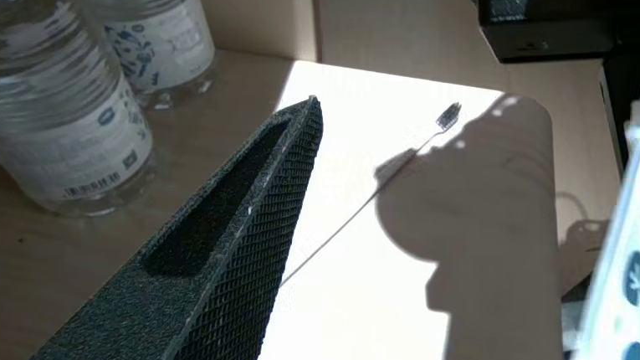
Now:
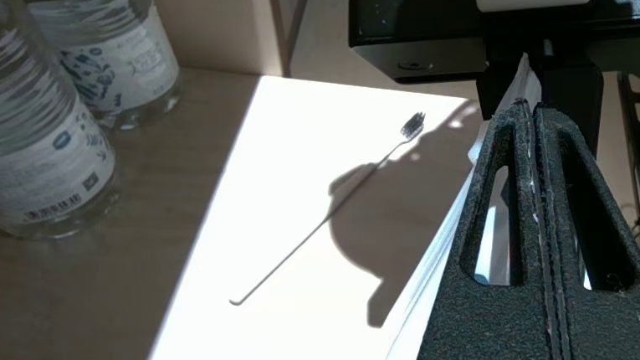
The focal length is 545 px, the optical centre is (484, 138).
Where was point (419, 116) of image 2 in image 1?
[455, 107]
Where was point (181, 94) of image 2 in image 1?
[216, 75]
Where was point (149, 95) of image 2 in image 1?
[186, 75]
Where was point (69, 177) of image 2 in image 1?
[110, 155]
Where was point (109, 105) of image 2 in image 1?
[145, 84]
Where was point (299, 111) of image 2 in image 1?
[333, 98]
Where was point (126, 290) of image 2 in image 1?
hidden
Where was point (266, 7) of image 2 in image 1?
out of view
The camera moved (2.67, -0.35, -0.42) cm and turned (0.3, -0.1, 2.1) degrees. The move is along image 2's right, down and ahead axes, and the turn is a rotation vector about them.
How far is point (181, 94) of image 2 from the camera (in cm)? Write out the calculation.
Match in image 1: (216, 75)
Lens distortion: small
Without the rotation = (216, 75) rotated by (-0.3, 0.1, -2.1) degrees = (215, 88)
Parallax in x = 215 - 181 = 34 px
Pixels from centre = 215 - 484 = -269 px
Depth = (focal length · move right - pixels from centre · move ahead) / parallax = (545 · 2.67 - (-269) · (-0.42)) / 34 = (1455.15 - 112.98) / 34 = 1342.17 / 34 = 39.5 cm
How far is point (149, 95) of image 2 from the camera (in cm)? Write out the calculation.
Match in image 1: (186, 75)
Lens distortion: small
Without the rotation = (186, 75) rotated by (-0.3, 0.1, -2.1) degrees = (185, 89)
Parallax in x = 185 - 149 = 36 px
Pixels from centre = 185 - 484 = -299 px
Depth = (focal length · move right - pixels from centre · move ahead) / parallax = (545 · 2.67 - (-299) · (-0.42)) / 36 = (1455.15 - 125.58) / 36 = 1329.57 / 36 = 36.9 cm
